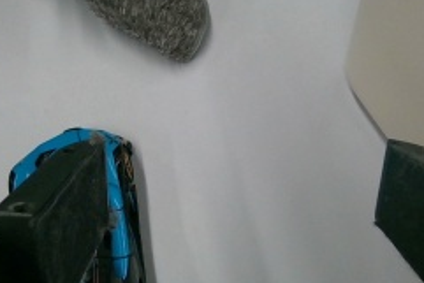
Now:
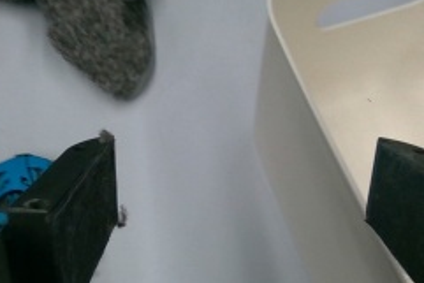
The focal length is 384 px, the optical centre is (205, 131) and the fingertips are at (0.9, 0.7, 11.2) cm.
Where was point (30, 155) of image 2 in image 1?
[81, 128]
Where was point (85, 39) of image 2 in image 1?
out of view
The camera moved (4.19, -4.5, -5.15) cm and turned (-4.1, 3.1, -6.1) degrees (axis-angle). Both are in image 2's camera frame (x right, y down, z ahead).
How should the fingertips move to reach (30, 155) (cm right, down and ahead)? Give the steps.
Match in image 1: (81, 128)
Lens distortion: small
With the camera's turn undone = (81, 128) rotated by (4.1, -3.1, 6.1) degrees = (60, 86)
Disparity in y = 86 - 155 = -69 px
Pixels from centre = 86 - 131 = -45 px
Depth = (focal length · move down - pixels from centre · move ahead) / disparity = (384 · (-4.5) - (-45) · (-5.15)) / (-69) = (-1728 - 231.75) / (-69) = -1959.75 / (-69) = 28.4 cm
Right of the camera = (x - centre x) · depth / focal length = (30 - 205) · 28.4 / 384 = -12.9 cm
Down from the camera = (y - centre y) · depth / focal length = (155 - 131) · 28.4 / 384 = 1.8 cm
From the fingertips = (right, down, depth) - fingertips = (-12.9, 1.8, 28.4) - (0.9, 0.7, 11.2) = (-13.8, 1.1, 17.2) cm
Between the fingers? no
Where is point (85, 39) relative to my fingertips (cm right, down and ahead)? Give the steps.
Match in image 1: out of view, so can't triangulate
Depth by eye ≈ 29.7 cm
Right of the camera = (x - centre x) · depth / focal length = (85 - 205) · 29.7 / 384 = -9.3 cm
Down from the camera = (y - centre y) · depth / focal length = (39 - 131) · 29.7 / 384 = -7.1 cm
From the fingertips = (right, down, depth) - fingertips = (-9.3, -7.1, 29.7) - (0.9, 0.7, 11.2) = (-10.2, -7.8, 18.5) cm
Between the fingers? no
